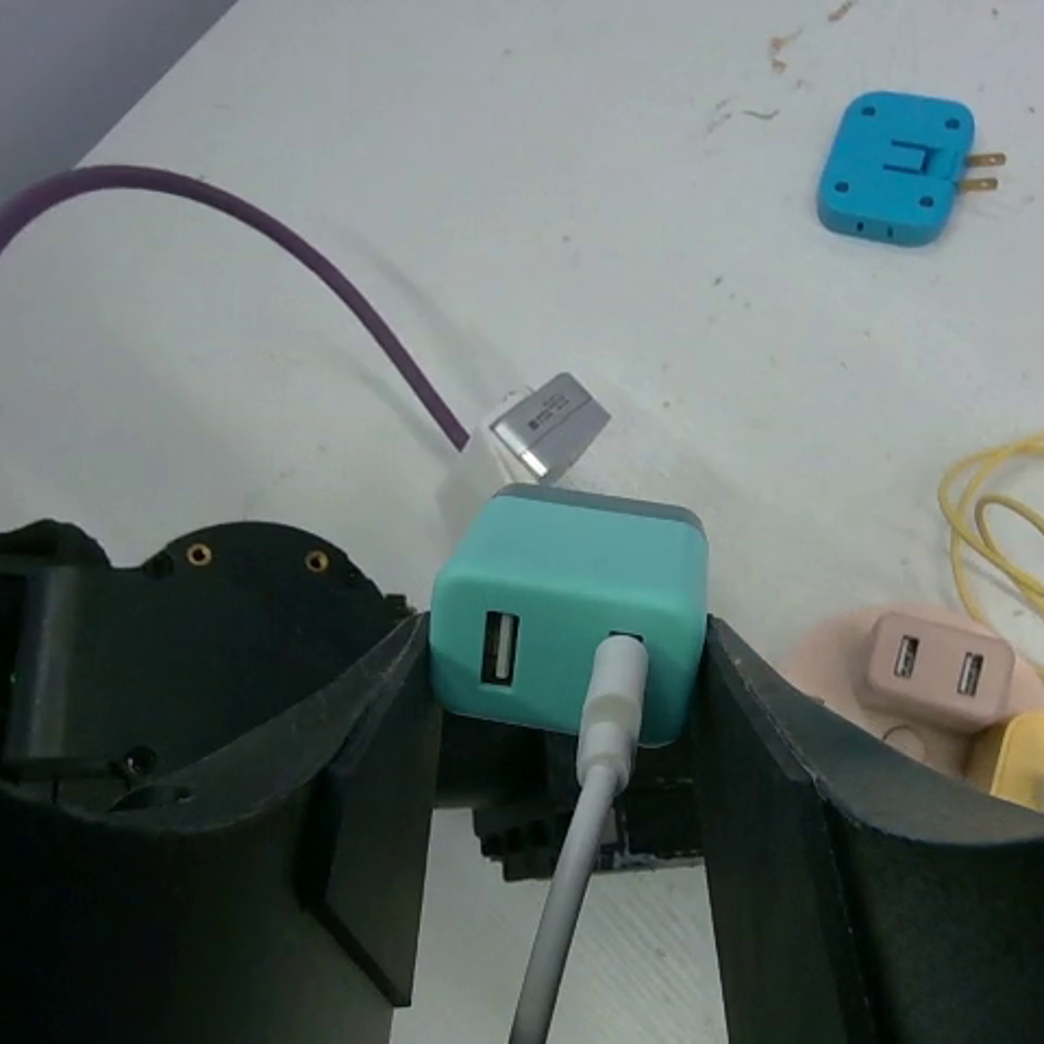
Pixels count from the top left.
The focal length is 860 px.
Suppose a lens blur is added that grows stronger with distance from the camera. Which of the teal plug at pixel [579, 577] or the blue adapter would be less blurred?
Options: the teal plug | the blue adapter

the teal plug

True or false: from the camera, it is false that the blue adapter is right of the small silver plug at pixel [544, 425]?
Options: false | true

false

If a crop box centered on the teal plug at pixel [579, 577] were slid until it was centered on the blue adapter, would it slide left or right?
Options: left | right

right

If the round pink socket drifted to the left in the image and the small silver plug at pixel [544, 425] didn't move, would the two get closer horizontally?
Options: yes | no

yes

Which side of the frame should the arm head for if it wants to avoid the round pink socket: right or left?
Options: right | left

left

